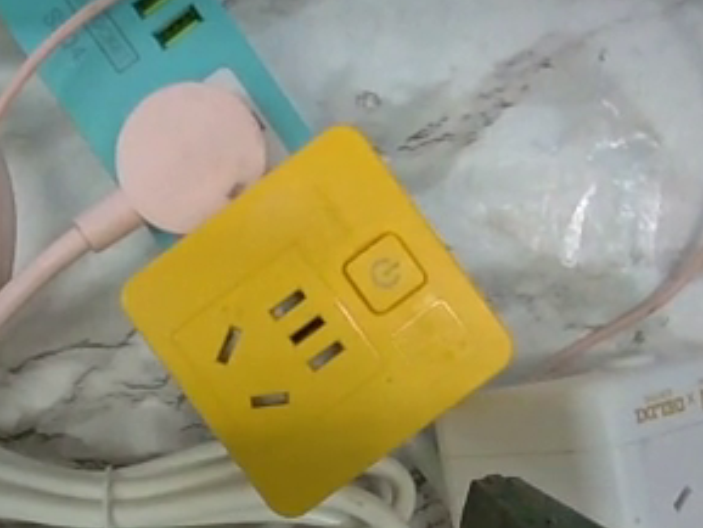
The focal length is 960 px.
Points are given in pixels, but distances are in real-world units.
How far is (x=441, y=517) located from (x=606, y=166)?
110 millimetres

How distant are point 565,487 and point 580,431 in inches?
0.51

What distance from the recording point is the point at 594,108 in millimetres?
283

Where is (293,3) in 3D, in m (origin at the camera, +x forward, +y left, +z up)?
(0.281, 0.017, 0.073)

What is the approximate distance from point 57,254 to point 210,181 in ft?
0.138

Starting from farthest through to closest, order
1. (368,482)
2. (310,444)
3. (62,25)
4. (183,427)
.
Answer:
(183,427), (368,482), (62,25), (310,444)

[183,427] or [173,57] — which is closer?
[173,57]

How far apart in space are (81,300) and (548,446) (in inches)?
5.55

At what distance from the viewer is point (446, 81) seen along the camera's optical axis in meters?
0.282

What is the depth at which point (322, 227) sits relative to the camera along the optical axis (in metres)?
0.190

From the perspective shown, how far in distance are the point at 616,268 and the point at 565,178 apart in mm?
29

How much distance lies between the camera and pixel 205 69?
0.249 m

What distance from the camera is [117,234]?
0.231m

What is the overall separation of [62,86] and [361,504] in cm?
13.2

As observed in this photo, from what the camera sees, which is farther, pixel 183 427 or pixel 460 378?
pixel 183 427

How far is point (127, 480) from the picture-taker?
0.243 metres

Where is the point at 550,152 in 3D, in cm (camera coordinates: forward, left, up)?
(28.3, -5.5, 3.1)

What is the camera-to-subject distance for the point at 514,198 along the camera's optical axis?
0.282 m

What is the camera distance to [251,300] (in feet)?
0.618

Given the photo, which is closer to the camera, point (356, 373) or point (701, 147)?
point (356, 373)

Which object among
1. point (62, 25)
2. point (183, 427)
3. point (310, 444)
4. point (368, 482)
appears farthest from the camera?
point (183, 427)

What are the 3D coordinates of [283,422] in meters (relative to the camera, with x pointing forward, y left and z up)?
(0.188, 0.014, -0.031)

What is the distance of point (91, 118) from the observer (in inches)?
9.73
